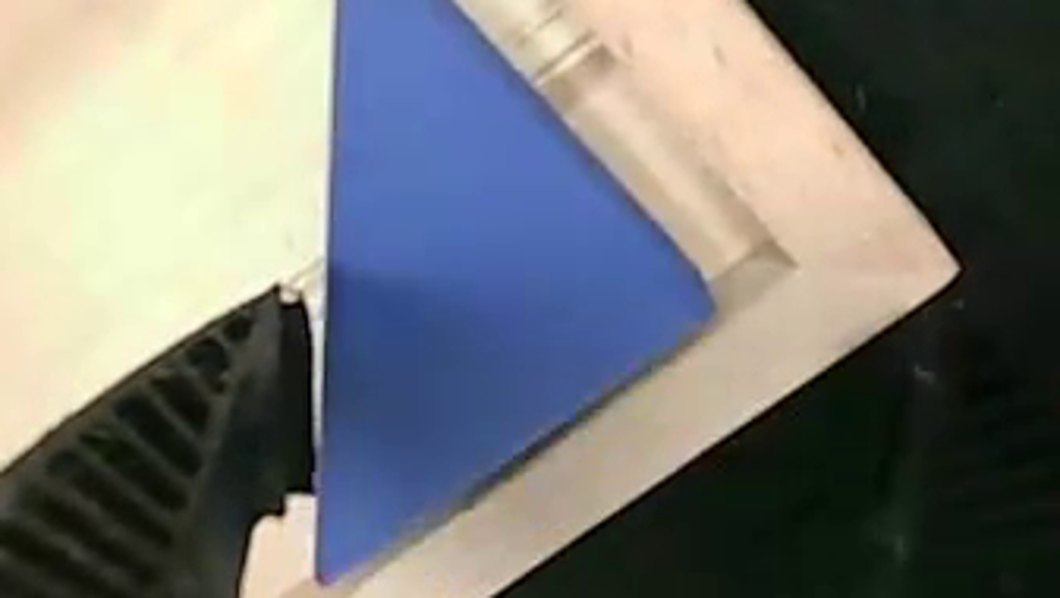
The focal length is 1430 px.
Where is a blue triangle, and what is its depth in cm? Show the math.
Position in the image: (504, 287)
Opposite edges: (327, 241), (683, 255)
Span in pixels = sqrt((683 - 327)^2 + (255 - 241)^2) = 356 px
Real span ≈ 3.5 cm
Depth = focal length * real span / span in pixels = 1430 * 3.5 / 356 = 14.1 cm
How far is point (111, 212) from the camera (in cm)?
14.8
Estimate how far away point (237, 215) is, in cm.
14.8
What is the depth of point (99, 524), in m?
0.100
